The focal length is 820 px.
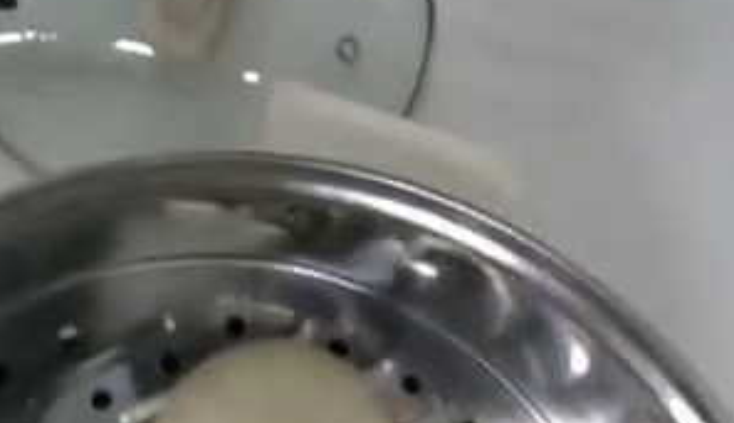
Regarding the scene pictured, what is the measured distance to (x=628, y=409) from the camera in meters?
0.22

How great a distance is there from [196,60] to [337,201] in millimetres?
258

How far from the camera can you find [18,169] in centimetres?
41.9

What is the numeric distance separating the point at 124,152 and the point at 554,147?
0.24 m

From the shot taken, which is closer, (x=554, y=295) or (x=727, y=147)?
(x=554, y=295)

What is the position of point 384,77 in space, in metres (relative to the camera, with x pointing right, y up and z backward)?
(0.007, 0.073, -0.477)

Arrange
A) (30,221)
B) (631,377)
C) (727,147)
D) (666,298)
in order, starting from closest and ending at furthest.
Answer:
(30,221)
(631,377)
(666,298)
(727,147)

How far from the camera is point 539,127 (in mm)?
499

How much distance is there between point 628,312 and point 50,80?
34.0 centimetres

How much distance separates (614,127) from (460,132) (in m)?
0.10

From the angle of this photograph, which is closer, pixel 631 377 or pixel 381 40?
pixel 631 377

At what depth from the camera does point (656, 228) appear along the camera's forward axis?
0.50 meters

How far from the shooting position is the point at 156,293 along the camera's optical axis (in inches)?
9.51

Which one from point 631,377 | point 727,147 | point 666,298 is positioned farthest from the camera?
point 727,147

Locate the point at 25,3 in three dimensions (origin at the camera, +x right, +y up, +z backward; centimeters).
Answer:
(-19.2, 11.7, -45.1)

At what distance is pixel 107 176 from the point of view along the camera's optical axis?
19.8cm

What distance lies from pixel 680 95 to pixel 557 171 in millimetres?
104

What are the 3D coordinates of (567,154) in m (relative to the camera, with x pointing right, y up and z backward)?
(0.111, 0.031, -0.497)

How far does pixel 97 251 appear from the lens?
0.723 feet

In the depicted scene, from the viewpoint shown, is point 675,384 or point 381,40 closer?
point 675,384

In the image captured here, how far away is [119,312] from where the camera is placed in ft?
0.79

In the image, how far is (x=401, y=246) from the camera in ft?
0.76
